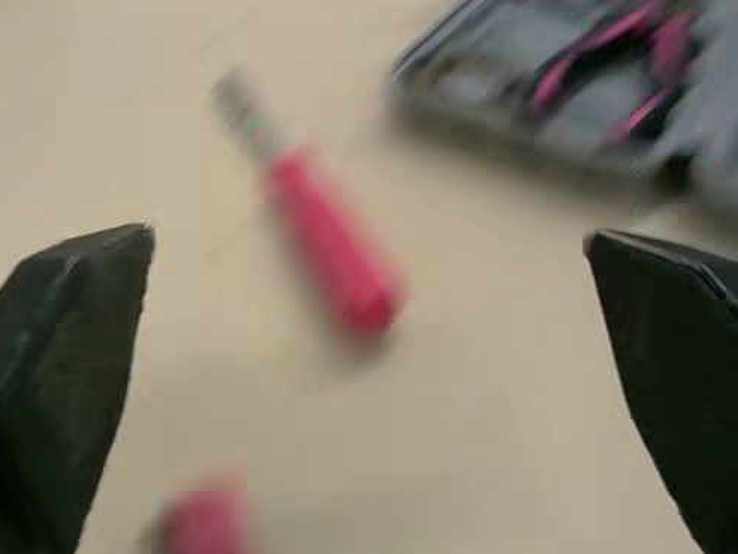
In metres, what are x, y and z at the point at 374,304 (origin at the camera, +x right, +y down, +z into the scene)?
(0.002, 0.009, 0.193)

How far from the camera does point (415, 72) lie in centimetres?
27.8

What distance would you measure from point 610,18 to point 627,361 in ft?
0.843

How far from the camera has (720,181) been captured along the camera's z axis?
215 mm

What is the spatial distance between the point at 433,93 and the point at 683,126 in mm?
104

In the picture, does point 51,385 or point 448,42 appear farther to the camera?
point 448,42

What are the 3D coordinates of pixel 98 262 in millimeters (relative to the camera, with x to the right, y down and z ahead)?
(-35, -2, 74)

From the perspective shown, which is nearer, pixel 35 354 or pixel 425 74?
pixel 35 354

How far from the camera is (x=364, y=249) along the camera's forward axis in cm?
21.4

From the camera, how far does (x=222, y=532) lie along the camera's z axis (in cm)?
15.2

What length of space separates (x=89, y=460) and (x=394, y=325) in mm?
133

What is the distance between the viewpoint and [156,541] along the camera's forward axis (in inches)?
5.88

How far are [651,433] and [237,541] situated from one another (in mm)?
111

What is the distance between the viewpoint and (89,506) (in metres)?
0.071

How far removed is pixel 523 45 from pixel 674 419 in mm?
250

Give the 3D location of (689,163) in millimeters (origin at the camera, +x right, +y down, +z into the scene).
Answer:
(124, -44, 231)

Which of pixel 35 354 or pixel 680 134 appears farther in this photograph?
pixel 680 134

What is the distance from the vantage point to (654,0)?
296 mm

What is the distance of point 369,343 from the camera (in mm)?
192

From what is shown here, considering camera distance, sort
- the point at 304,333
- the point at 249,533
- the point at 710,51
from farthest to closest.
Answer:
the point at 710,51 → the point at 304,333 → the point at 249,533

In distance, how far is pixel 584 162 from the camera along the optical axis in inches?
9.24

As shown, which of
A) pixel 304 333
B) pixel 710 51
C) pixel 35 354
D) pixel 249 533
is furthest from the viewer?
pixel 710 51

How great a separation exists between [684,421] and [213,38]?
360 mm
